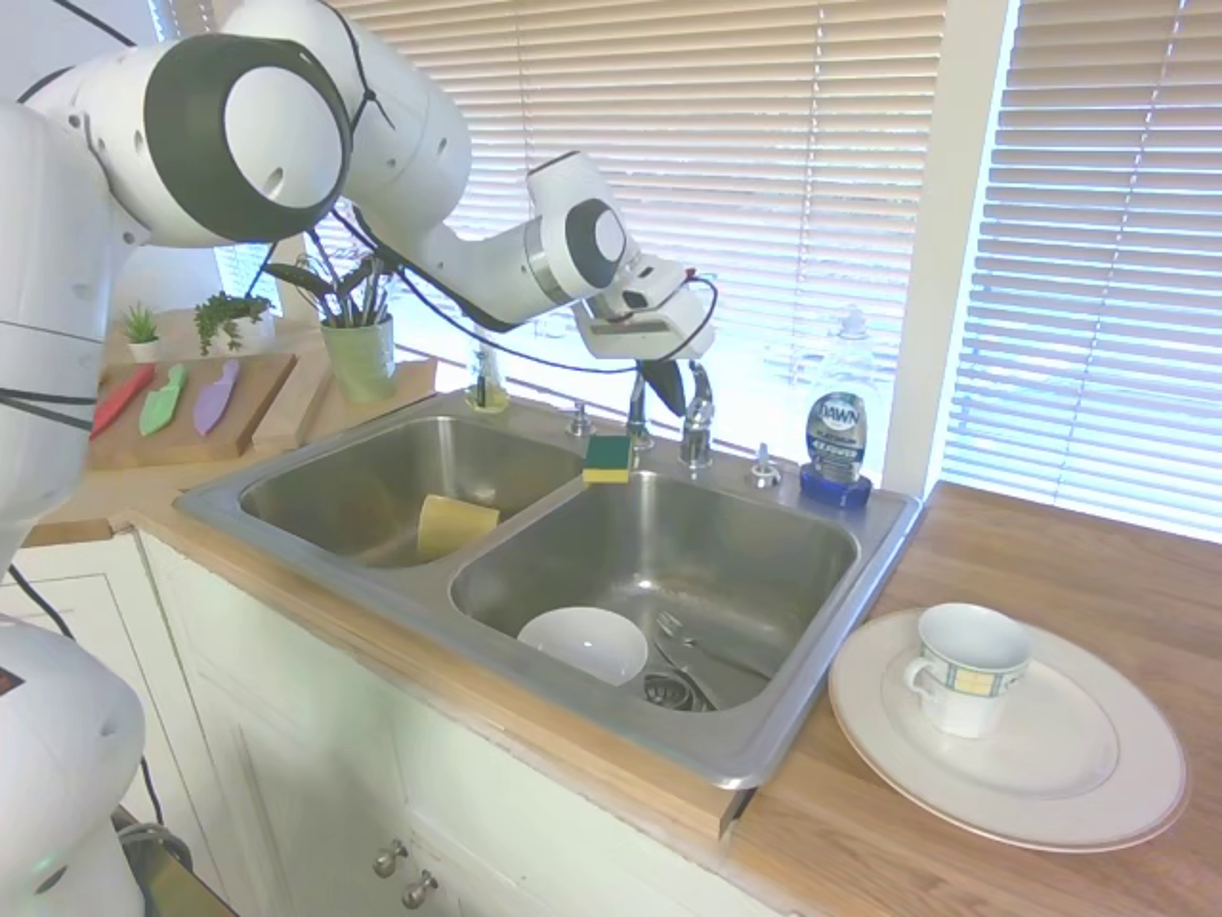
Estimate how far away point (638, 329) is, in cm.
88.6
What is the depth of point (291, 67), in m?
0.38
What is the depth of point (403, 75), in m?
0.50
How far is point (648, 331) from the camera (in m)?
0.87
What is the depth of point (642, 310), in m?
0.84
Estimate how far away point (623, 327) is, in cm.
90.3
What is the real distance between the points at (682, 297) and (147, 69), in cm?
54.9
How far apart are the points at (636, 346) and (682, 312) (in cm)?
10.2
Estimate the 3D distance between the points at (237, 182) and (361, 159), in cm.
15.1
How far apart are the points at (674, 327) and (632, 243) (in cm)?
10.7
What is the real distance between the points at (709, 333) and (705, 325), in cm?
1.0
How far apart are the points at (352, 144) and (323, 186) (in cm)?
3.9
